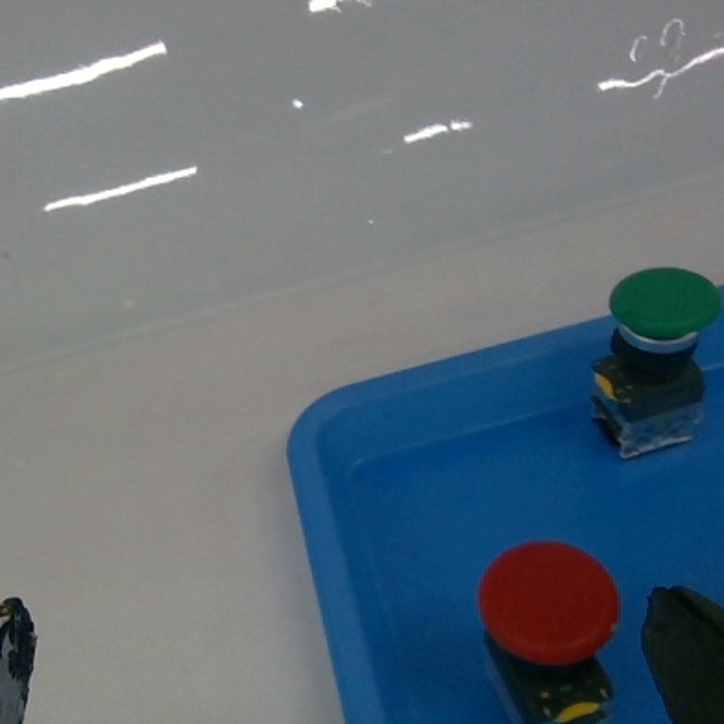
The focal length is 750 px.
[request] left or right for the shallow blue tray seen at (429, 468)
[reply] right
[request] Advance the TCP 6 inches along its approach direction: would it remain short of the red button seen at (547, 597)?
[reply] no
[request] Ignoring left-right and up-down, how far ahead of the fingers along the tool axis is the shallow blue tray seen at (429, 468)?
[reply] 8.6 inches
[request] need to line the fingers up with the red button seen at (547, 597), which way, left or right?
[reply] right
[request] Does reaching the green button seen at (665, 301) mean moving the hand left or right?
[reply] right
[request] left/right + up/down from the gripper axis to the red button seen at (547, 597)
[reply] 2.6 inches to the right, then 2.8 inches down
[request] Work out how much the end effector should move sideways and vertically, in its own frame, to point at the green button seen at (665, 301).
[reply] 5.4 inches to the right, then 0.9 inches down
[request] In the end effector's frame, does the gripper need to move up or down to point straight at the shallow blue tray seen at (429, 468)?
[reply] down
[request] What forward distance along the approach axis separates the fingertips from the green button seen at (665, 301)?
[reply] 7.6 inches
